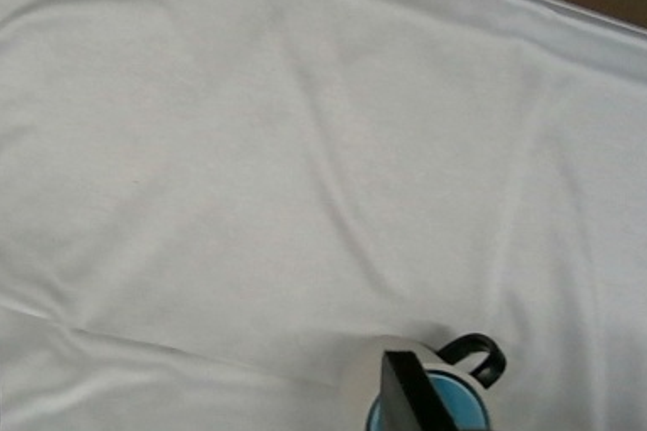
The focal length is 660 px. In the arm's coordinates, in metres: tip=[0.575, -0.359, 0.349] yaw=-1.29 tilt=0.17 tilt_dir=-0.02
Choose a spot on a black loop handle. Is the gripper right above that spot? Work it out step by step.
Black loop handle: pixel (472, 343)
Where the gripper would land: (198, 244)
Error right in the picture ≈ 0.205 m
Error up in the picture ≈ -0.077 m
Picture right, in the arm's axes = (cos(yaw), sin(yaw)) = (cos(-1.29), sin(-1.29)) = (0.277, -0.961)
Picture up, in the arm's axes = (-sin(yaw), cos(yaw)) = (0.961, 0.277)
Move = error right × picture right + error up × picture up = 0.205 × (0.277, -0.961) + (-0.077) × (0.961, 0.277) = (-0.017, -0.218) m
New position = tip + move = (0.575, -0.359) + (-0.017, -0.218) = (0.558, -0.577) m
Distance to move = √((-0.017)² + (-0.218)²) = 0.219 m
Lined up (within 0.02 m)? 0.219 ≥ 0.02, so no
